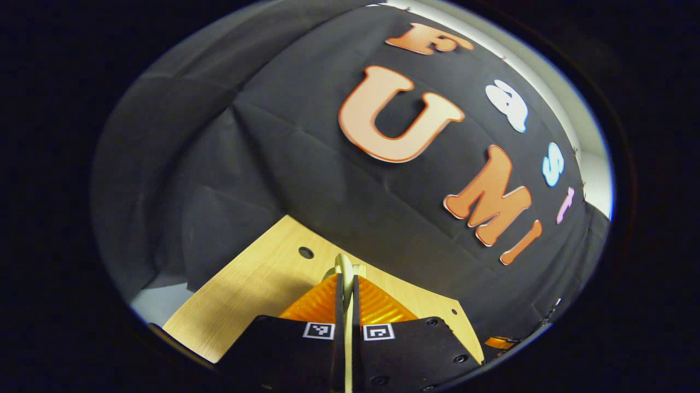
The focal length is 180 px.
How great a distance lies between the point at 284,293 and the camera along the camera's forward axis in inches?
14.95

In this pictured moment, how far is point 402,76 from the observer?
0.417 meters

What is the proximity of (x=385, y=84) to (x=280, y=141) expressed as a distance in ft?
1.416

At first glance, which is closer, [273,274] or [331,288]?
[331,288]

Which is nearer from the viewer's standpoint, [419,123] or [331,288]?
[331,288]

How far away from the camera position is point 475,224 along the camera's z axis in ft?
1.901

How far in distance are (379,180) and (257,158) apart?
1.601ft

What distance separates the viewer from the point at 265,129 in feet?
1.839

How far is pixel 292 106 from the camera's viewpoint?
514 millimetres

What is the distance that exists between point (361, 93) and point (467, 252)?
86.9 centimetres

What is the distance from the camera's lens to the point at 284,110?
523 mm

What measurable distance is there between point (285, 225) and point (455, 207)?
2.210 feet

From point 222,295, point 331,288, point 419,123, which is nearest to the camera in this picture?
point 331,288

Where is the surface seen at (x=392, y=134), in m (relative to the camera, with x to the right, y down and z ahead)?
(0.137, -0.241, 0.513)

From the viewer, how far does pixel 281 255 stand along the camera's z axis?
515 mm

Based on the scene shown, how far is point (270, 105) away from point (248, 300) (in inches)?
27.82

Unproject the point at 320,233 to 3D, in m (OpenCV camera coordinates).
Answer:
(-0.126, 0.168, 0.744)

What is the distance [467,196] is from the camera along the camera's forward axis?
54.0 cm

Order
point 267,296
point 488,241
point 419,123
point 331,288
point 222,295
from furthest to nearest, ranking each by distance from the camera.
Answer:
point 488,241 → point 419,123 → point 267,296 → point 222,295 → point 331,288

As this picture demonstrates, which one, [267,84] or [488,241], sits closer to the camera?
[267,84]

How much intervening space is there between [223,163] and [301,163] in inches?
13.82

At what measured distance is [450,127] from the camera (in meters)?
0.455

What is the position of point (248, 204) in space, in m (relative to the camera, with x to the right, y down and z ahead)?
(-0.439, 0.024, 0.672)
